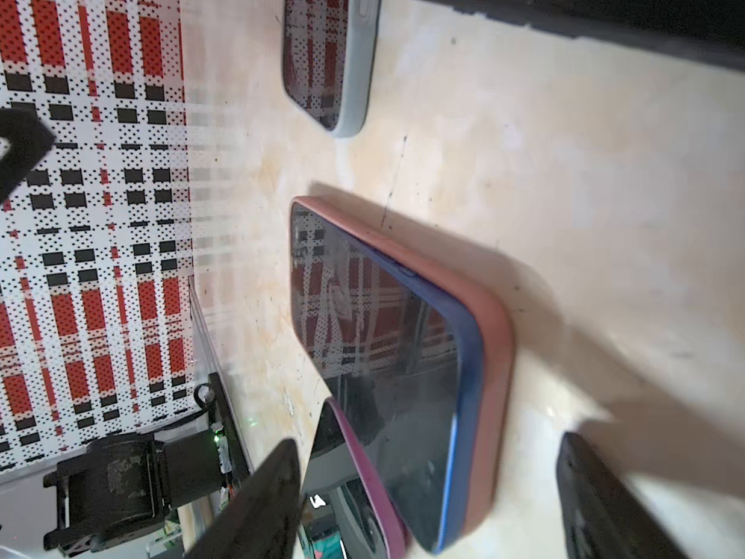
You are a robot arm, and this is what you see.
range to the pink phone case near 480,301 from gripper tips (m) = 0.040
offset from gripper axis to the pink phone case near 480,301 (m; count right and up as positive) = [+0.016, +0.024]
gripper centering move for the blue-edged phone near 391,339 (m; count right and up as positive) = [-0.009, +0.004]
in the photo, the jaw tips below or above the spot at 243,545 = above
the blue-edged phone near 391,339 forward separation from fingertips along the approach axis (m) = 0.037
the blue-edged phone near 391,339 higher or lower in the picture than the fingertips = higher
